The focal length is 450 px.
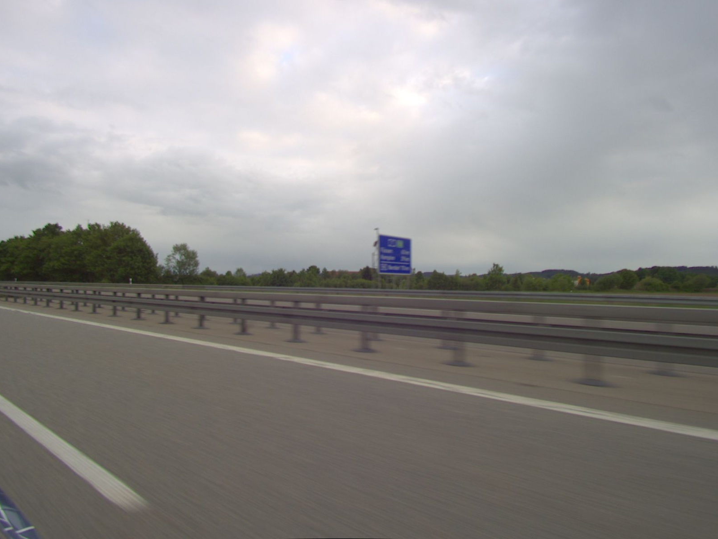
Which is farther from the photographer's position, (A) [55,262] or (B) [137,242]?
(A) [55,262]

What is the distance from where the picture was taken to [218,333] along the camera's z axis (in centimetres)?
1183

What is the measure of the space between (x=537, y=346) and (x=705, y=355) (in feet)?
5.95

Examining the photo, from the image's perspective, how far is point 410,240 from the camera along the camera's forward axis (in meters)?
31.9

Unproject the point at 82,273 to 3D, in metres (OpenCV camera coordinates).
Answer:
(-46.92, 0.71, 74.35)

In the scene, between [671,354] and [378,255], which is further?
[378,255]

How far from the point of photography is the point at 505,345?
21.6 ft

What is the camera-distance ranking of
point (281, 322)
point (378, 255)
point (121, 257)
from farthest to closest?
point (121, 257) > point (378, 255) > point (281, 322)

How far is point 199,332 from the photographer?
1206 centimetres

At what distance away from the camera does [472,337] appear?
6982 millimetres

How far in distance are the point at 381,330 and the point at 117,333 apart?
298 inches

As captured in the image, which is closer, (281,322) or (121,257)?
(281,322)

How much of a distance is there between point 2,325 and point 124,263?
51.7 metres

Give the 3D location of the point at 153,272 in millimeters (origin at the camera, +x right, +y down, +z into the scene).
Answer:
(-29386, 407, 63121)

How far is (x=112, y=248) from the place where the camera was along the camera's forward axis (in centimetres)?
6131

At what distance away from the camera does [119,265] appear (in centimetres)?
6356

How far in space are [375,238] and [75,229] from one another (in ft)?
220

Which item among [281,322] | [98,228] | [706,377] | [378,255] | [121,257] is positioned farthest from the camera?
[98,228]

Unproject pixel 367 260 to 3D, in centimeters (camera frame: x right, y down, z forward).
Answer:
(58, -57, 2973)

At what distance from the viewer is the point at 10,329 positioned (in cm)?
1265

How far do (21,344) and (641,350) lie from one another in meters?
11.9

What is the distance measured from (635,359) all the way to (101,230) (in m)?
78.0

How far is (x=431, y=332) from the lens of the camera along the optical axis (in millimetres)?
7496
